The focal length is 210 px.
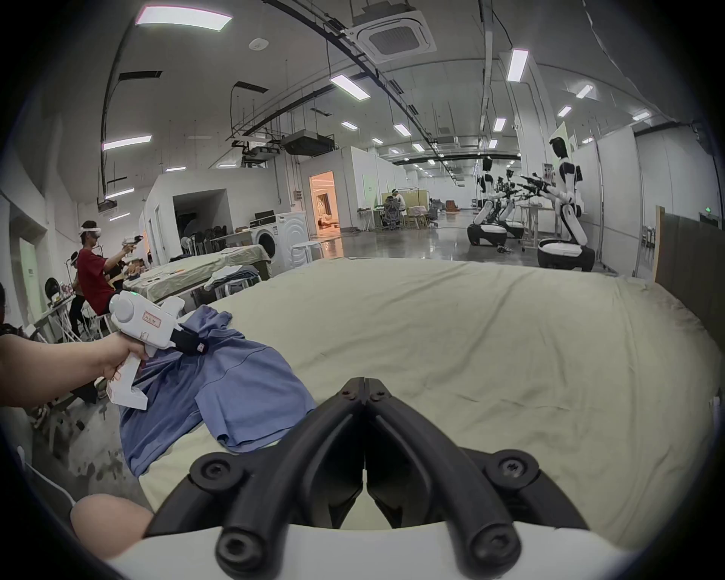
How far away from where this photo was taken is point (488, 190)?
2961mm

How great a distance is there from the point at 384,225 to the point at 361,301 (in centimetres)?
695.6

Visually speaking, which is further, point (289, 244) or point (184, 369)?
point (289, 244)

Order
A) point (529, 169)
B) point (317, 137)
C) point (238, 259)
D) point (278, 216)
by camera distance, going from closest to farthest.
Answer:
point (238, 259), point (278, 216), point (529, 169), point (317, 137)

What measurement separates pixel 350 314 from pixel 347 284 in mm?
245

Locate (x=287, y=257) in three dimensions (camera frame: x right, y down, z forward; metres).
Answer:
(-0.958, -0.416, 2.630)

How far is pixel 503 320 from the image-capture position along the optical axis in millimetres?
411

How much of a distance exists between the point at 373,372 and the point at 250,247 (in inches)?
72.96

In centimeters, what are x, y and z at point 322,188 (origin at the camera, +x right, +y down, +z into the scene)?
(-155.1, -393.4, 765.2)

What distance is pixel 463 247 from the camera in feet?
11.70

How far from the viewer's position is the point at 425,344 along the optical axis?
38.0 centimetres

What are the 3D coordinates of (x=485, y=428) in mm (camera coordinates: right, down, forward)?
(149, 166, 197)

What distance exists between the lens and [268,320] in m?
0.56

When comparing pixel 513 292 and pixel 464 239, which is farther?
pixel 464 239

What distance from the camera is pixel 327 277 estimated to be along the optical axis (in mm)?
877

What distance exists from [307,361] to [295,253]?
86.97 inches

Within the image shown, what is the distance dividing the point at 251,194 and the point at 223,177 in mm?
1233

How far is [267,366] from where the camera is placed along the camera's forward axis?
12.69 inches

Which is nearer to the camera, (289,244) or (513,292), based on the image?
(513,292)

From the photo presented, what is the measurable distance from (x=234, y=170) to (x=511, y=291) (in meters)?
8.21

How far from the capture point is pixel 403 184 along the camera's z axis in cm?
781.4

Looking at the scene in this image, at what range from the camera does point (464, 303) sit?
516mm

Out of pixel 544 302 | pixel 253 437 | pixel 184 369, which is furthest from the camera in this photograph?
pixel 544 302
